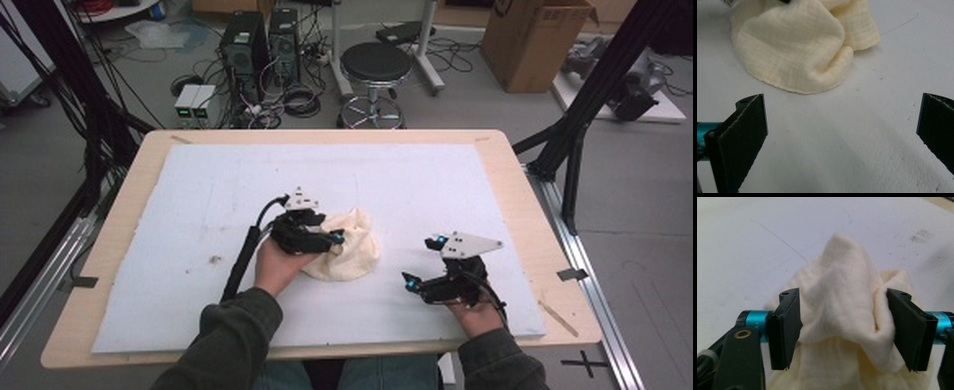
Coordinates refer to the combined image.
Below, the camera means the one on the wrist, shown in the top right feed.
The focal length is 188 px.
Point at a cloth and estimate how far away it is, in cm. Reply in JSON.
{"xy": [790, 48], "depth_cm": 18.5}
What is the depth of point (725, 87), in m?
0.182
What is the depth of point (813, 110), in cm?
16.9
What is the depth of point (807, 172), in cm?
13.3
